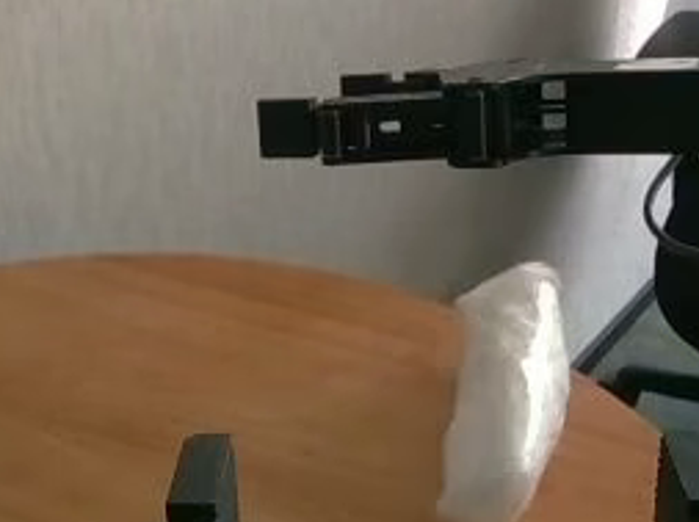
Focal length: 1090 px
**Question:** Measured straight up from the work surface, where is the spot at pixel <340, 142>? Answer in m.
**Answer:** 0.189 meters

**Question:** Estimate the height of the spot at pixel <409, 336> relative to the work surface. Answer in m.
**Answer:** 0.000 meters

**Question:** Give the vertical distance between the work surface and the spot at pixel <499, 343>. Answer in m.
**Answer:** 0.059 meters

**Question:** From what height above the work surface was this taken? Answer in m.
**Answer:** 0.352 meters

